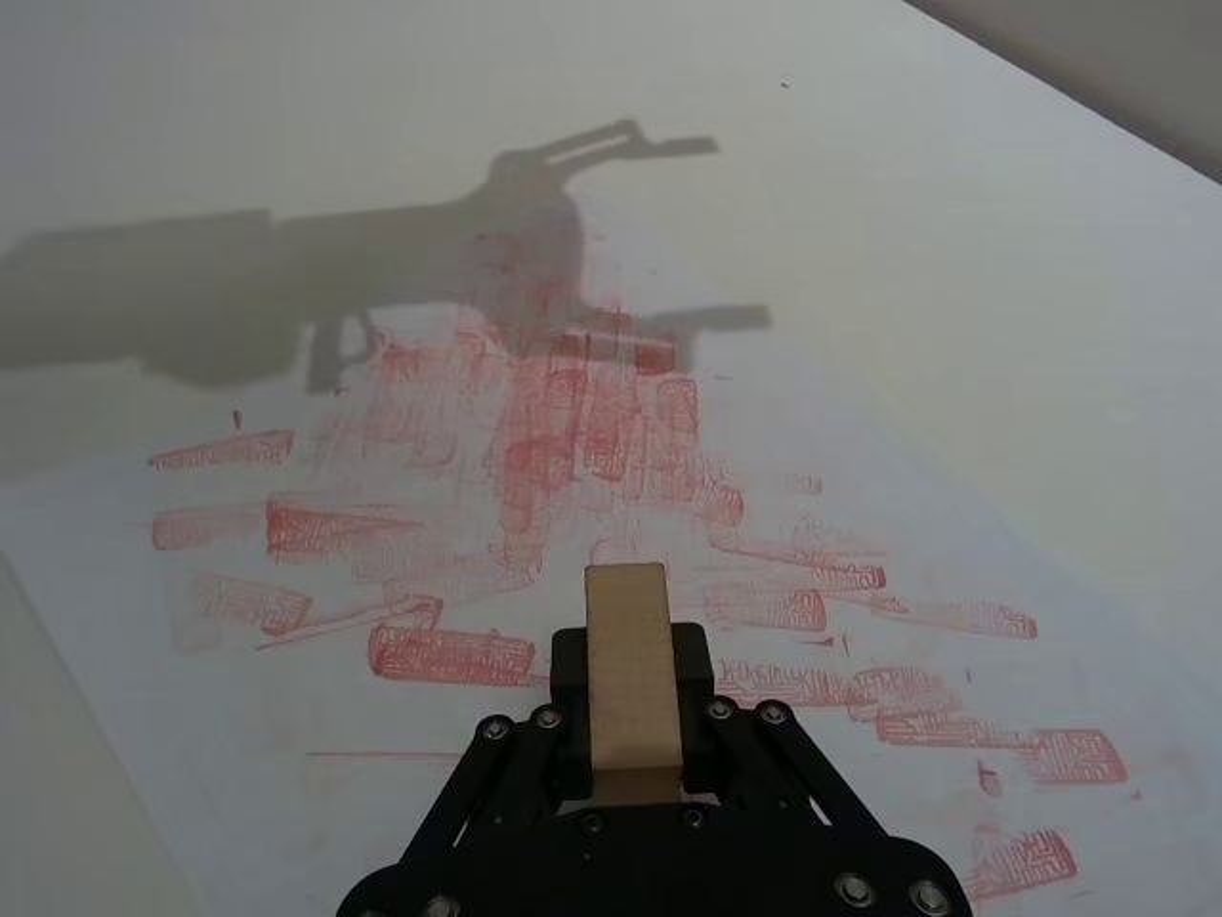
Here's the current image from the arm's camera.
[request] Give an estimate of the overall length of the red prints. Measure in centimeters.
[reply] 4.2
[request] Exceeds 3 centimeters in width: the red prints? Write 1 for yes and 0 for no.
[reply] 0
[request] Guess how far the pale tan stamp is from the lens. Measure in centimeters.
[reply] 15.2
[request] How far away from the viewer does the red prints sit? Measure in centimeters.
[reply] 18.6
